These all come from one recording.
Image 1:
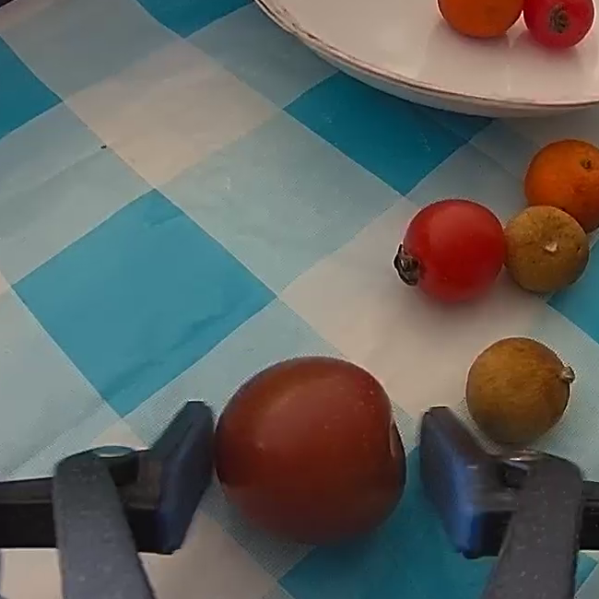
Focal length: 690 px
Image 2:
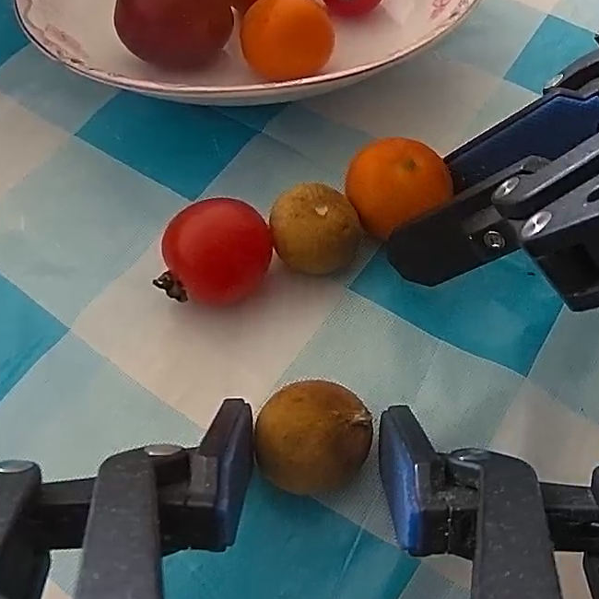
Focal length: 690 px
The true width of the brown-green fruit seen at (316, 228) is 2.4 cm.
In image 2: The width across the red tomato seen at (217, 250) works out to 2.9 cm.
